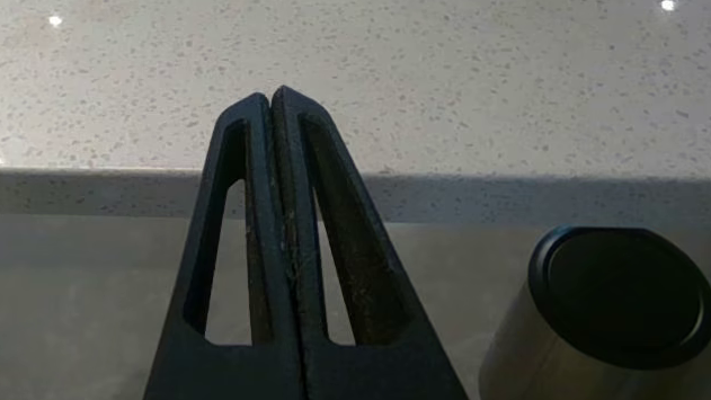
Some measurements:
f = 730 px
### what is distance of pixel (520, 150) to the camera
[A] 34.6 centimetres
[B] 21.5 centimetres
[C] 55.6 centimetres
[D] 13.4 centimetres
[A] 34.6 centimetres

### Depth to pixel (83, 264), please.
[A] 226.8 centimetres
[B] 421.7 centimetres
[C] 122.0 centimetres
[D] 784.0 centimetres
[C] 122.0 centimetres

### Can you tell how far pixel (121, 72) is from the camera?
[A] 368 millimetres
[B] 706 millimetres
[A] 368 millimetres

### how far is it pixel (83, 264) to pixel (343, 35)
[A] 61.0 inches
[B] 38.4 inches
[B] 38.4 inches

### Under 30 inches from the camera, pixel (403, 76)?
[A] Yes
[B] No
[A] Yes

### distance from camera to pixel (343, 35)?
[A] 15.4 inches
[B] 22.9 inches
[A] 15.4 inches

